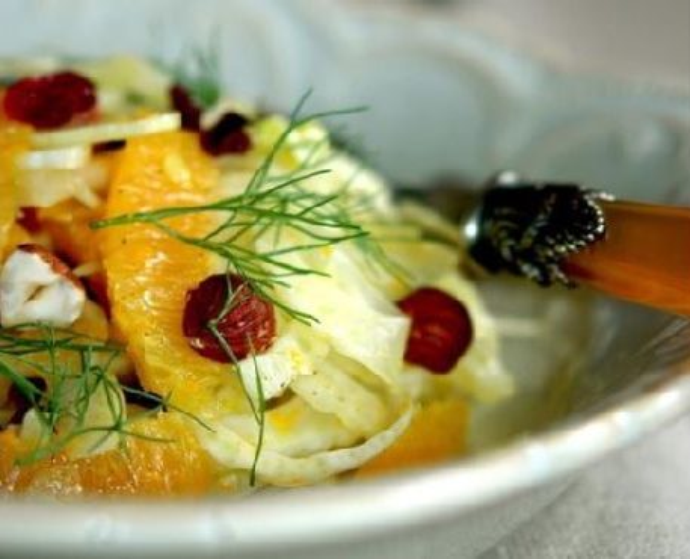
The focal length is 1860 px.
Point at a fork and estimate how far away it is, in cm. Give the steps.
Location: (572, 237)
Endpoints: (397, 192), (687, 268)
Size in pixels = √((687 - 397)² + (268 - 192)²) = 300 px
Actual size ≈ 5.1 cm
Depth = focal length · actual size / size in pixels = 1860 · 5.1 / 300 = 31.6 cm
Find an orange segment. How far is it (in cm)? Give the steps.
Location: (162, 266)
Endpoints: (153, 136), (180, 405)
Size in pixels = √((180 - 153)² + (405 - 136)²) = 270 px
Actual size ≈ 4.2 cm
Depth = focal length · actual size / size in pixels = 1860 · 4.2 / 270 = 28.9 cm
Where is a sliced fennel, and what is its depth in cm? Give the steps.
Location: (107, 132)
Endpoints: (32, 142), (180, 120)
Size in pixels = √((180 - 32)² + (142 - 120)²) = 150 px
Actual size ≈ 2.5 cm
Depth = focal length · actual size / size in pixels = 1860 · 2.5 / 150 = 31.0 cm
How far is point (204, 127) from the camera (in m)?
0.334
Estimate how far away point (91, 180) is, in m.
0.308
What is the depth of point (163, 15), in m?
0.415
